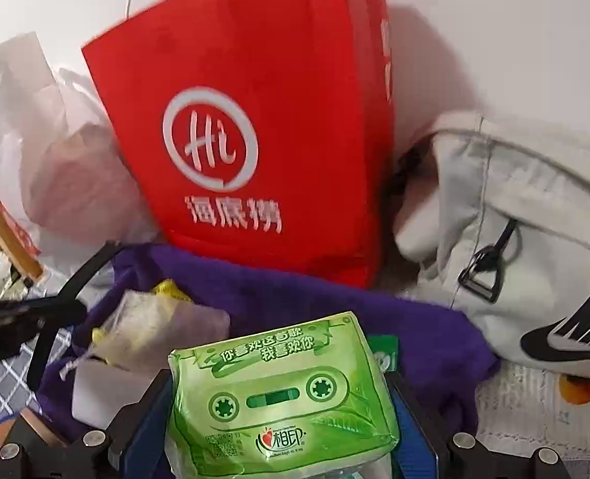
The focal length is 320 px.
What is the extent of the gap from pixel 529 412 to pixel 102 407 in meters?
0.334

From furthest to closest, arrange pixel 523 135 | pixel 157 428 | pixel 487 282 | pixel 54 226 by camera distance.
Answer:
pixel 54 226 > pixel 487 282 > pixel 523 135 > pixel 157 428

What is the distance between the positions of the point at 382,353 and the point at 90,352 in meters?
0.238

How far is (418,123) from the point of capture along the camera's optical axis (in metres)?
0.272

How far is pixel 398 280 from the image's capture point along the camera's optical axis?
0.296 m

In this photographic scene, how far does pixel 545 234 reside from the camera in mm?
158

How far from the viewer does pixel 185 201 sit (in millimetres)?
278

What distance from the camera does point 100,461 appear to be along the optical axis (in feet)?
0.177

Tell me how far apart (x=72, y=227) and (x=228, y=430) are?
11.99 inches

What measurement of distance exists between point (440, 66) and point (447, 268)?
178mm

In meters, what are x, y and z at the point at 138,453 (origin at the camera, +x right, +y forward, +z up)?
(-0.042, 0.063, -0.055)

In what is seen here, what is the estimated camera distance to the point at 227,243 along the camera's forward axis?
29.0 cm

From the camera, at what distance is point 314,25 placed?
149 mm

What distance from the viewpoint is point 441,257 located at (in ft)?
0.740

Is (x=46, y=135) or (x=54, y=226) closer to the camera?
(x=46, y=135)

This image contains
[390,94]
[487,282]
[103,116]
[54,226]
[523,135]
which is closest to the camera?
[523,135]

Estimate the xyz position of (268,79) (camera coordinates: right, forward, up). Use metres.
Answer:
(-0.015, 0.179, 0.100)

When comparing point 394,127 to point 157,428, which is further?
point 394,127

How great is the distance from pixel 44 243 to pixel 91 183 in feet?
0.290

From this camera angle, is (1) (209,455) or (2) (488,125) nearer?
(1) (209,455)

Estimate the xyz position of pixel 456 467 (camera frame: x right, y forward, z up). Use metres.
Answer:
(0.042, 0.057, -0.055)

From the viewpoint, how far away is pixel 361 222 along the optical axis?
0.226 m

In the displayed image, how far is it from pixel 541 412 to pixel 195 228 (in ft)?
1.155
